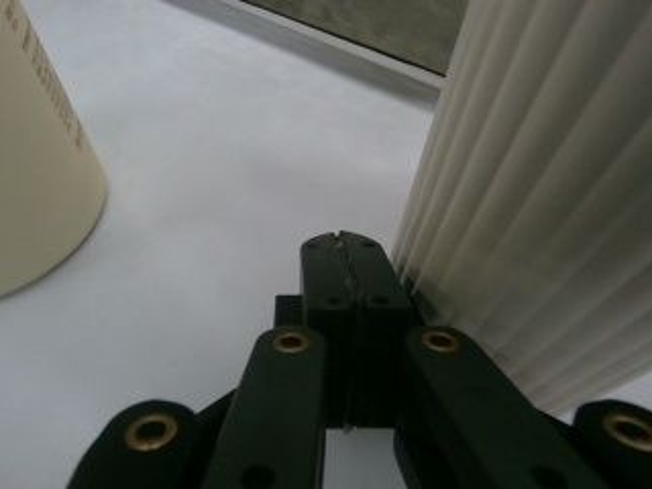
- please estimate depth for the point at (84, 377)
Roughly is fine. Use a full sentence.
- The point at (84, 377) has a depth from the camera of 122 mm.
- please estimate depth for the point at (125, 174)
Roughly is fine. Use a full sentence.
- The point at (125, 174) has a depth from the camera of 166 mm.
- please estimate depth for the point at (53, 178)
Roughly is fine. Use a full sentence.
- The point at (53, 178) has a depth from the camera of 124 mm.
- please estimate depth for the point at (39, 190)
Roughly is fine. Use a full sentence.
- The point at (39, 190) has a depth from the camera of 121 mm.
- please estimate depth for the point at (347, 137)
Roughly is fine. Use a full sentence.
- The point at (347, 137) has a depth from the camera of 183 mm.
- please estimate depth for the point at (202, 335)
Roughly is fine. Use a full sentence.
- The point at (202, 335) has a depth from the camera of 131 mm.
- the depth at the point at (265, 133)? Roughly is fine. Use a full sentence.
- Relative to the camera, the point at (265, 133) sits at a depth of 183 mm.
- Estimate, in the real 3D scene, the distance from the point at (53, 178) to the point at (84, 377). Roughly is fine. Use a full sentence.
- The 3D distance between the point at (53, 178) and the point at (84, 377) comes to 59 mm.
